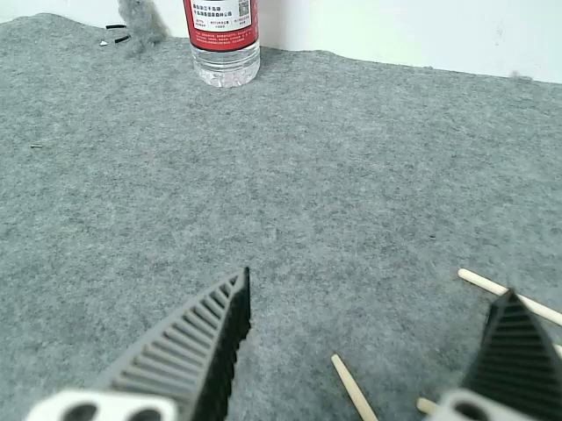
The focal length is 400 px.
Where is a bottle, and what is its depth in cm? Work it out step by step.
Location: (224, 39)
Edge pixels: (191, 44), (259, 40)
Size in pixels = √((259 − 191)² + (44 − 40)²) = 68 px
Actual size ≈ 5.9 cm
Distance = focal length × actual size / size in pixels = 400 × 5.9 / 68 = 34.7 cm
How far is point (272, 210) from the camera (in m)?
0.260
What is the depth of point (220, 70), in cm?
35.3
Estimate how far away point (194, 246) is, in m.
0.240
